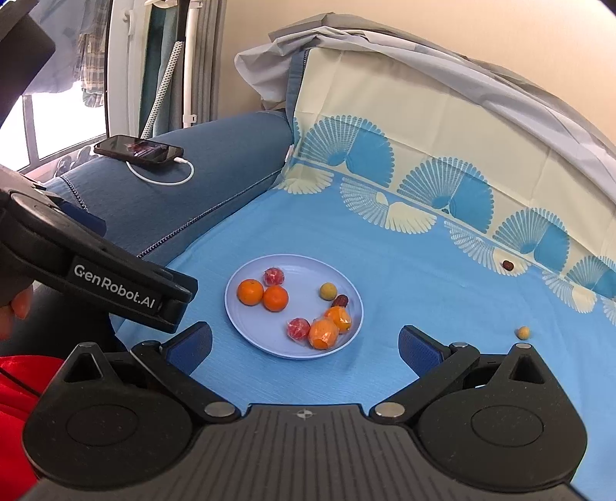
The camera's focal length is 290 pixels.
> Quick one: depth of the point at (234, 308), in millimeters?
391 millimeters
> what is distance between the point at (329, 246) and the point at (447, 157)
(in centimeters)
41.1 centimeters
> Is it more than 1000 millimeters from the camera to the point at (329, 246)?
nope
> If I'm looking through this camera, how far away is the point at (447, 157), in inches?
25.9 inches
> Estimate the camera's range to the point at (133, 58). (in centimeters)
76.0 centimeters
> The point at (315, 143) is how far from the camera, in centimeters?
75.5 centimeters
